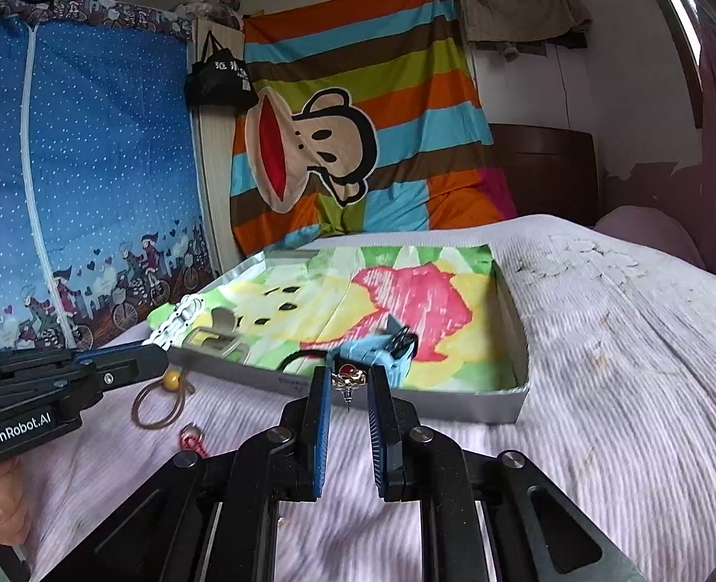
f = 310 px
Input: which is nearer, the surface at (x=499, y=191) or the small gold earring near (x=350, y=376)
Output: Pretty sure it's the small gold earring near (x=350, y=376).
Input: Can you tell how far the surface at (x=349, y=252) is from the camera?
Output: About 42.4 cm from the camera.
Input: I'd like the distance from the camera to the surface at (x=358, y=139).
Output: The depth is 139.1 cm.
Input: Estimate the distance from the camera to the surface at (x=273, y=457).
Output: It's roughly 6.8 cm from the lens.
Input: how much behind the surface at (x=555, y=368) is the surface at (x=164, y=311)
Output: Around 8.4 cm deeper.
